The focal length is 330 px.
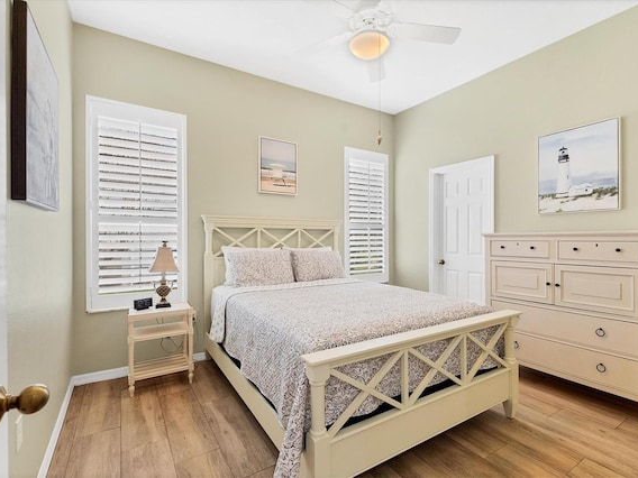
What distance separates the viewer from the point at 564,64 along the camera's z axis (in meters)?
2.92

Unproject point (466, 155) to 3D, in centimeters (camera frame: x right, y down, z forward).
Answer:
(172, -97, 378)

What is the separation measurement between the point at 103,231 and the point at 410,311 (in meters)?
2.63

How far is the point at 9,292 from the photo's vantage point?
1261 mm

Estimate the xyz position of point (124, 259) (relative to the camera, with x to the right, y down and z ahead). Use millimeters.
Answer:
(-1724, 186, 2958)

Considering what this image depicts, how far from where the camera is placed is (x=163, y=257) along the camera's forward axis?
2.80m

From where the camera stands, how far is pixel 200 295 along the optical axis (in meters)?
3.31

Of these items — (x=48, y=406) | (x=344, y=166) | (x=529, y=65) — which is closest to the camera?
(x=48, y=406)

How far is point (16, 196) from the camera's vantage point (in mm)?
1330

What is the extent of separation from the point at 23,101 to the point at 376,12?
2.25 m

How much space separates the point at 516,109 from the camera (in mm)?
3303

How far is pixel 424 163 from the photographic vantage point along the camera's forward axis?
432 cm

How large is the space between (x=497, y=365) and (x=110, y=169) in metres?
3.44

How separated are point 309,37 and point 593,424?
366 centimetres

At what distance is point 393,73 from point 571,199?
7.03ft

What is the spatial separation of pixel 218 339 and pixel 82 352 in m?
1.17

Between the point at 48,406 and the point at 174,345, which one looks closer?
the point at 48,406

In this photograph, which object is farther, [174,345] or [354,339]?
[174,345]

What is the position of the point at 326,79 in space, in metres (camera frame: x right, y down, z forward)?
(0.09, -1.81, 3.71)

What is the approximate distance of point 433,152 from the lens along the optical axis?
13.8 feet

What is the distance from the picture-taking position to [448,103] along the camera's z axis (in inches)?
157

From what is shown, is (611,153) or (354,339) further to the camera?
(611,153)

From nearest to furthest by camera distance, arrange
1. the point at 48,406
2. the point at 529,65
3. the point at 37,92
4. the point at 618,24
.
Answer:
the point at 37,92
the point at 48,406
the point at 618,24
the point at 529,65
